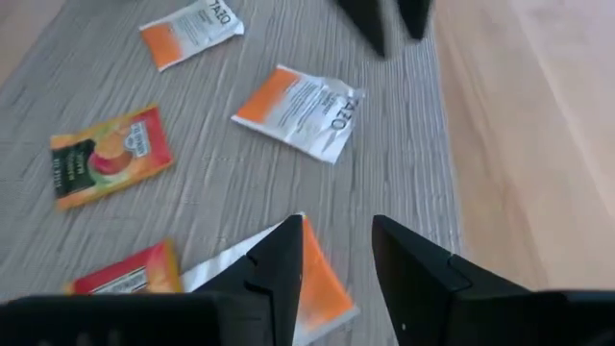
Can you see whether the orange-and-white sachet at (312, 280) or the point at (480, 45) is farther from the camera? point at (480, 45)
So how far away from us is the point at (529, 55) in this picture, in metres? 0.246
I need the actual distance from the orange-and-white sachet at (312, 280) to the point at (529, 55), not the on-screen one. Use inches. 9.5
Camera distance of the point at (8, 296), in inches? 6.9
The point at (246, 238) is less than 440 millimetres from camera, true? Yep
